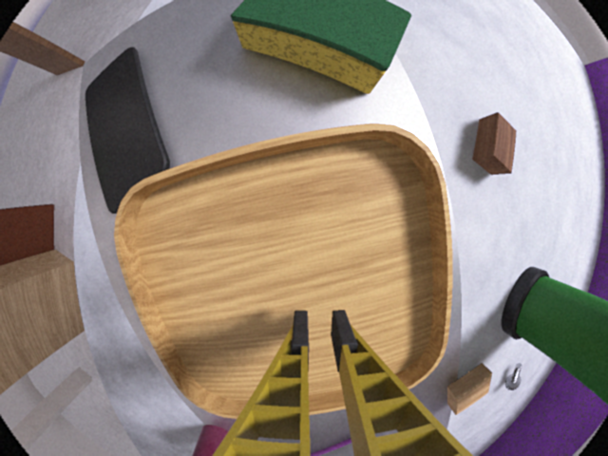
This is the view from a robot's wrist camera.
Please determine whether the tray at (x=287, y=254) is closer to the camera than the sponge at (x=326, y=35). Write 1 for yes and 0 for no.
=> 0
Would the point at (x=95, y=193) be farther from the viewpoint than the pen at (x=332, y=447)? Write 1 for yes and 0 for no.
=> 0
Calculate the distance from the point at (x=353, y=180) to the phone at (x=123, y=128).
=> About 18.6 cm apart.
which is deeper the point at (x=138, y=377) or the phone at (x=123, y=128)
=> The point at (x=138, y=377), I'd say.
